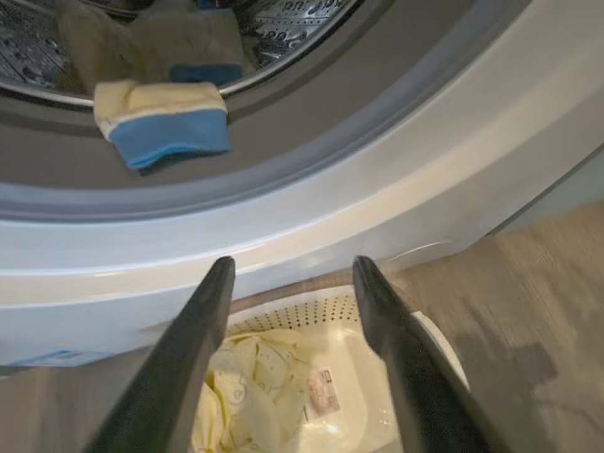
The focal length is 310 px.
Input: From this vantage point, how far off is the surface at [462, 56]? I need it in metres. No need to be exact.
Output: 0.14 metres.
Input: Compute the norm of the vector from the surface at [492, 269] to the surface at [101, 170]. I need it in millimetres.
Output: 557 millimetres.
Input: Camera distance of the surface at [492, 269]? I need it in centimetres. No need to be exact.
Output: 51 centimetres.
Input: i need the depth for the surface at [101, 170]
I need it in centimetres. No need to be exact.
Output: 17 centimetres.
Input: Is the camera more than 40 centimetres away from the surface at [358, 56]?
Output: No.
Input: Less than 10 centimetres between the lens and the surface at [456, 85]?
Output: No.
